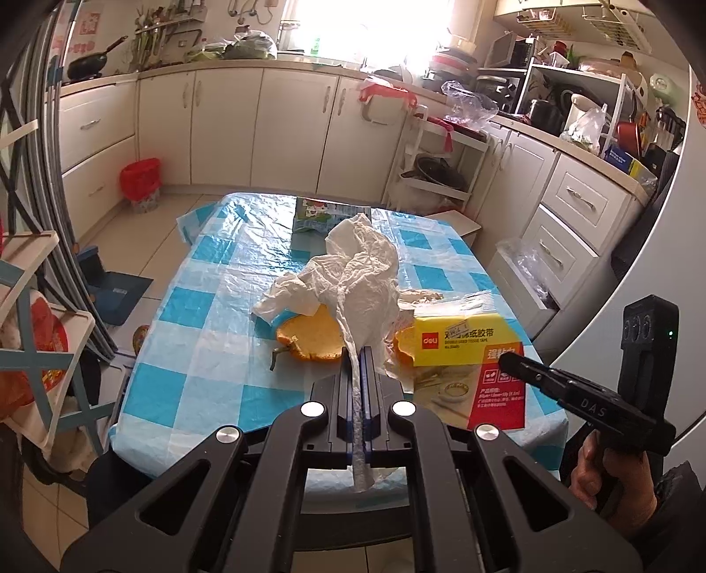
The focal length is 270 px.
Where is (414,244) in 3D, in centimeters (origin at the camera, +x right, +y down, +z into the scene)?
(11.7, -7.7, 48.5)

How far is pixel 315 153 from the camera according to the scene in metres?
1.271

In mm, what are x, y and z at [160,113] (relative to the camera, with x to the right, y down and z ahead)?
(-1011, -923, 953)

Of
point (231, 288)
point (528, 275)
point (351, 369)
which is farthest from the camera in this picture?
point (528, 275)

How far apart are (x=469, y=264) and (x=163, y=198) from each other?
1588mm

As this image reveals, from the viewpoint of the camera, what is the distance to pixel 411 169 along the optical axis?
1.202 metres

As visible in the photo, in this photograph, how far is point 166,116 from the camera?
97.4 cm

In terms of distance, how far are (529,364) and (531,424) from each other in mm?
128

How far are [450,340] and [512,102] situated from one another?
153.6 centimetres

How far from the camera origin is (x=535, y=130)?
2.461 feet

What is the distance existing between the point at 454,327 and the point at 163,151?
1636 mm

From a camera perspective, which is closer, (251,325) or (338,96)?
(251,325)

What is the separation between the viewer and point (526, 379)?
0.570ft

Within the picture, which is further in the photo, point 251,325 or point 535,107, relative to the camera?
point 535,107

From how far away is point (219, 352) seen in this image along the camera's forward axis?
23.8 cm

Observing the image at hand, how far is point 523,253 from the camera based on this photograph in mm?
820

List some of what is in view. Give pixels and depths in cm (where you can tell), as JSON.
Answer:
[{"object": "crumpled white paper towel", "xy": [353, 273], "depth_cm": 13.9}, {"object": "red-lined bin", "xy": [141, 180], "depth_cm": 99.0}, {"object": "shelf rack", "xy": [28, 339]}]

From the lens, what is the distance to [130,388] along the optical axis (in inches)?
6.86
